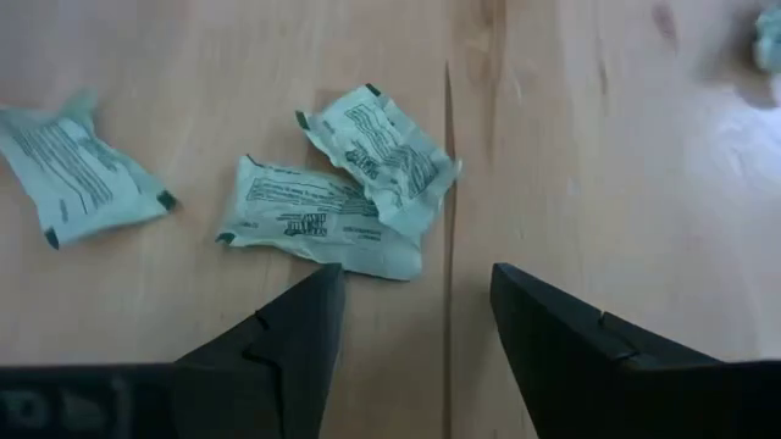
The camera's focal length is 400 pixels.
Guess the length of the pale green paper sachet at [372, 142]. Approximately 46 mm
